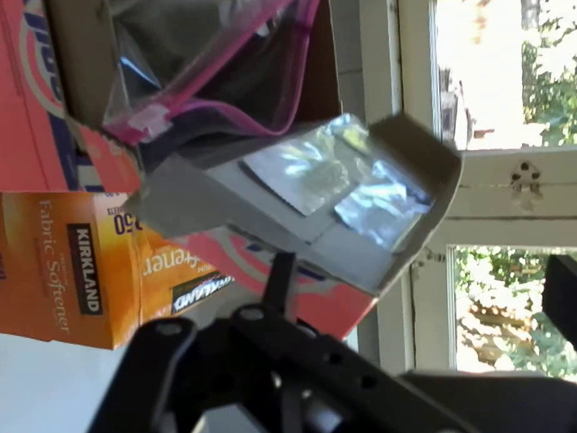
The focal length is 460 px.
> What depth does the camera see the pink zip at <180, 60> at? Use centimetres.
20.7 cm from the camera.
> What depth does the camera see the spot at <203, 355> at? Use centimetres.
11.2 cm from the camera.
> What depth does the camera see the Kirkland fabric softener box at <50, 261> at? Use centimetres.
30.4 cm from the camera.
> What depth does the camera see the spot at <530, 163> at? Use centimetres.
68.5 cm from the camera.
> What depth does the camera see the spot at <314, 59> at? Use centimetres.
37.4 cm from the camera.
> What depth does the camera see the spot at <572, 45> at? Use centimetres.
64.3 cm from the camera.
